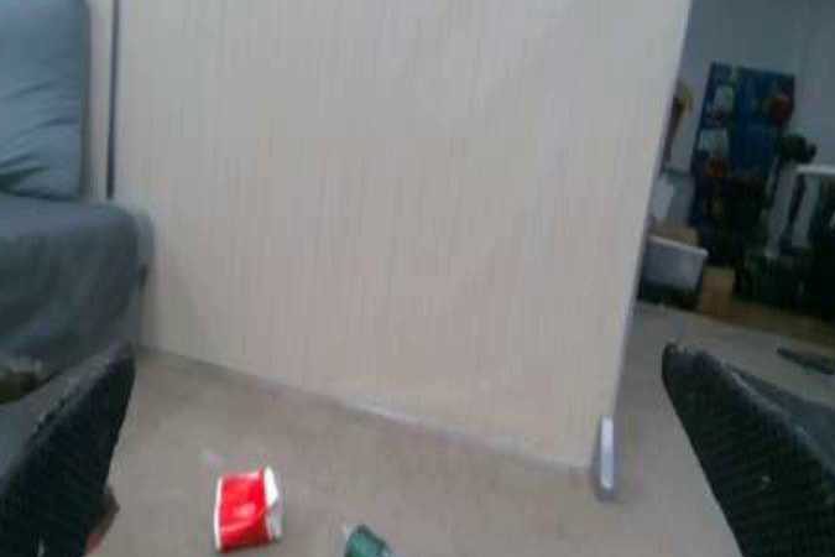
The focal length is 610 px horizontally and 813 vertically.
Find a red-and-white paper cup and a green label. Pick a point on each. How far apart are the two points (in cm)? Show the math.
Red-and-white paper cup: pixel (249, 516), depth: about 95.2 cm
Green label: pixel (365, 547), depth: about 92.6 cm
Offset in the image plane: about 18.5 cm
Depth offset = 95.2 - 92.6 = 2.6 cm
Distance = sqrt(offset in the image plane^2 + depth offset^2) = sqrt(18.5^2 + 2.6^2) = 18.7 cm
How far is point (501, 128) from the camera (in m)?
1.375
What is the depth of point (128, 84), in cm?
155.4
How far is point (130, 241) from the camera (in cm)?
149.1
